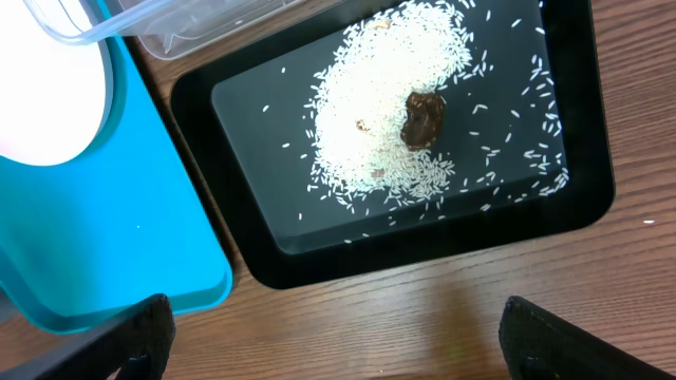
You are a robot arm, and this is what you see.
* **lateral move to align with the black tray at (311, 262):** 2 centimeters left.
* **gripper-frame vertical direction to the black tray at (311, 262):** Down.
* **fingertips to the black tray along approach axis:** 19 centimeters.
